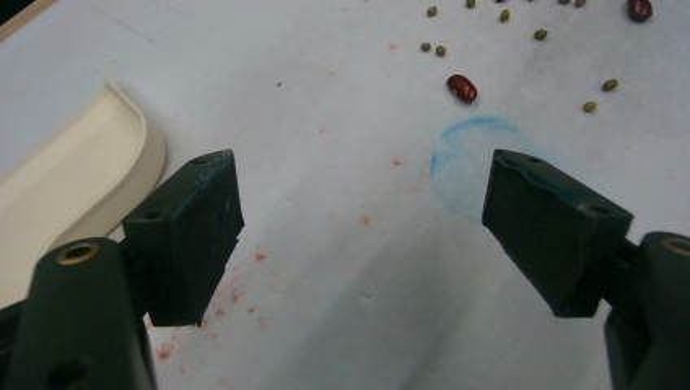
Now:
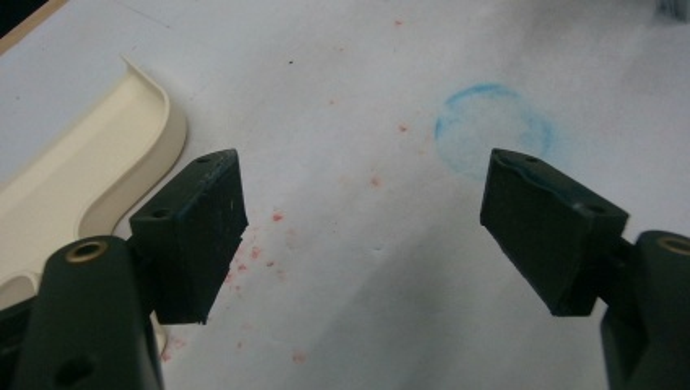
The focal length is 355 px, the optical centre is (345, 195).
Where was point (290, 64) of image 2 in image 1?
[278, 86]
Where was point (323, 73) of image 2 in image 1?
[312, 98]
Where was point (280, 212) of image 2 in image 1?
[263, 250]
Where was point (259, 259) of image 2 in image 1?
[239, 303]
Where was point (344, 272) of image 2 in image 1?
[331, 322]
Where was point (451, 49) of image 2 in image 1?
[448, 77]
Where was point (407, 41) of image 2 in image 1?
[402, 66]
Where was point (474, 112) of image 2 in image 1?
[472, 147]
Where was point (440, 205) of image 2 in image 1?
[435, 250]
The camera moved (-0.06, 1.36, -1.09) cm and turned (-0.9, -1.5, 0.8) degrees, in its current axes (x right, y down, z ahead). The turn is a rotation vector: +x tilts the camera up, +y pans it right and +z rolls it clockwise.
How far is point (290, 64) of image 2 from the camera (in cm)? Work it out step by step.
Same point in image 1: (278, 86)
Lens distortion: small
With the camera's turn undone = (278, 86) rotated by (0.9, 1.5, -0.8) degrees = (286, 81)
Disparity in y = 81 − 64 = 17 px
Pixels from centre = 81 − 195 = -114 px
Depth = (focal length × move down − pixels from centre × move ahead) / disparity = (355 × 1.36 − (-114) × (-1.09)) / 17 = (482.8 − 124.26) / 17 = 358.54 / 17 = 21.1 cm
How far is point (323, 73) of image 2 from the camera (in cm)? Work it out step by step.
Same point in image 1: (312, 98)
Lens distortion: small
With the camera's turn undone = (312, 98) rotated by (0.9, 1.5, -0.8) degrees = (320, 93)
Disparity in y = 93 − 73 = 20 px
Pixels from centre = 93 − 195 = -102 px
Depth = (focal length × move down − pixels from centre × move ahead) / disparity = (355 × 1.36 − (-102) × (-1.09)) / 20 = (482.8 − 111.18) / 20 = 371.62 / 20 = 18.6 cm
